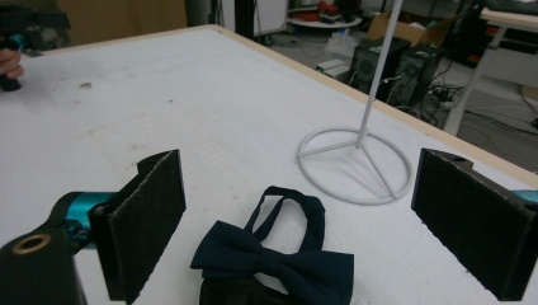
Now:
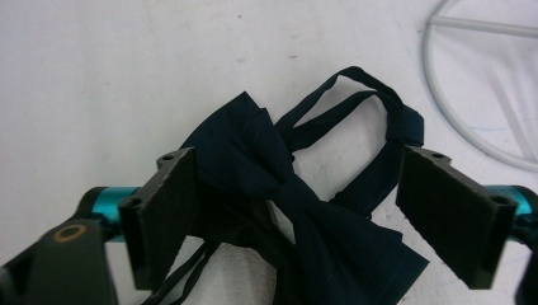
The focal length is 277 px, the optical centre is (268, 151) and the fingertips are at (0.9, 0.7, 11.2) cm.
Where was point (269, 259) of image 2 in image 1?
out of view
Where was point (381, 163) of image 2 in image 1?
[310, 230]
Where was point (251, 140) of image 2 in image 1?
[233, 240]
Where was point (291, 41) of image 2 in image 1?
[230, 190]
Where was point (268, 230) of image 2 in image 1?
[264, 290]
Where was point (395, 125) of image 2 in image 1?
[306, 206]
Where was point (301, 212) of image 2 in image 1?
[277, 265]
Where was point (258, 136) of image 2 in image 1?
[235, 237]
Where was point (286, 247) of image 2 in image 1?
[281, 295]
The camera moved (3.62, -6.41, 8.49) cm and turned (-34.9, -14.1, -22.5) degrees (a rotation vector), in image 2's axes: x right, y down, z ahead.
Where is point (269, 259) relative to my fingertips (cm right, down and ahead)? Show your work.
In image 1: out of view, so can't triangulate
Depth ≈ 13.0 cm
Right of the camera = (x − centre x) × depth ÷ focal length = (269 − 268) × 13.0 ÷ 277 = 0.0 cm
Down from the camera = (y − centre y) × depth ÷ focal length = (259 − 151) × 13.0 ÷ 277 = 5.1 cm
From the fingertips = (right, down, depth) − fingertips = (0.0, 5.1, 13.0) − (0.9, 0.7, 11.2) = (-0.9, 4.4, 1.8) cm
Would closing now pinch that exact spot? no
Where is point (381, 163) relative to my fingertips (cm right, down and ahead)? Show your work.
In image 1: (310, 230)
Lens distortion: small
Without the rotation = (310, 230) rotated by (34.9, 14.1, 22.5) degrees = (382, 85)
Shift in y = 85 − 163 = -78 px
Pixels from centre = 85 − 151 = -66 px
Depth = (focal length × move down − pixels from centre × move ahead) ÷ shift = (277 × (-6.41) − (-66) × 8.49) ÷ (-78) = (-1775.57 − (-560.34)) ÷ (-78) = -1215.23 ÷ (-78) = 15.6 cm
Right of the camera = (x − centre x) × depth ÷ focal length = (381 − 268) × 15.6 ÷ 277 = 6.4 cm
Down from the camera = (y − centre y) × depth ÷ focal length = (163 − 151) × 15.6 ÷ 277 = 0.7 cm
From the fingertips = (right, down, depth) − fingertips = (6.4, 0.7, 15.6) − (0.9, 0.7, 11.2) = (5.5, 0.0, 4.4) cm
Would closing now pinch that exact spot? no
